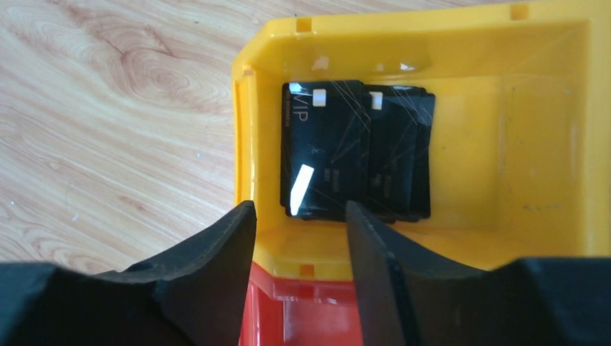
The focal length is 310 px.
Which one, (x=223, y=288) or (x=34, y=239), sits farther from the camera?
(x=34, y=239)

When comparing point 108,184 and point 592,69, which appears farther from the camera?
point 108,184

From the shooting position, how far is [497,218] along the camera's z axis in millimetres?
196

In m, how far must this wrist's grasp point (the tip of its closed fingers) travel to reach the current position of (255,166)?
0.044

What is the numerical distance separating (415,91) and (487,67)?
0.137 feet

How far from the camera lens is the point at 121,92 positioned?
245 millimetres

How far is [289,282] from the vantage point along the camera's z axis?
14.5 centimetres

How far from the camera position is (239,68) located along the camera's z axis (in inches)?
7.18

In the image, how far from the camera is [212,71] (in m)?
0.231

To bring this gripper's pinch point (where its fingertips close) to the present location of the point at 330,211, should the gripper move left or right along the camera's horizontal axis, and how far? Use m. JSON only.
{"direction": "right", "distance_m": 0.025}

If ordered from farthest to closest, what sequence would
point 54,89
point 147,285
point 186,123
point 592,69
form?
point 54,89 > point 186,123 > point 592,69 > point 147,285

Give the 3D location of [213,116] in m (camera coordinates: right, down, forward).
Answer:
(-0.067, -0.041, 0.232)

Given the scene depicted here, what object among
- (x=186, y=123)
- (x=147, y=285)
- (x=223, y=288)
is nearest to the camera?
(x=147, y=285)

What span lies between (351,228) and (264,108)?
96 mm

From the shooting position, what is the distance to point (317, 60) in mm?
173

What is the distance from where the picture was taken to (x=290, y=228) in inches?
7.95

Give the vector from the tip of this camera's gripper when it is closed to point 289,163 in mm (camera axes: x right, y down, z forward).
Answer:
(-3, -23, 61)

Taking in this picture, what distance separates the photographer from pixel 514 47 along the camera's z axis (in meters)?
0.152

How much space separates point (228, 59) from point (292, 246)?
148 millimetres

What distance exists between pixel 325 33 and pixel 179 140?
0.148 metres

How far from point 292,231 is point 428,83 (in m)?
0.129

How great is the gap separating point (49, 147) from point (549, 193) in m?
0.353

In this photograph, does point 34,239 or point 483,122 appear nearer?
point 483,122

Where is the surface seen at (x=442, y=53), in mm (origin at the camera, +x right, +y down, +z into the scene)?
(74, -62, 162)

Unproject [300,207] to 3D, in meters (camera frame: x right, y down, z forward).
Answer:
(-0.001, 0.025, 0.210)

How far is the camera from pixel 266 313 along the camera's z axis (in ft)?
0.645

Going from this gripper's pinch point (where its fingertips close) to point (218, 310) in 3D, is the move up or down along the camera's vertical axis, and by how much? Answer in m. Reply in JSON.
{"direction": "down", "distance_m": 0.019}
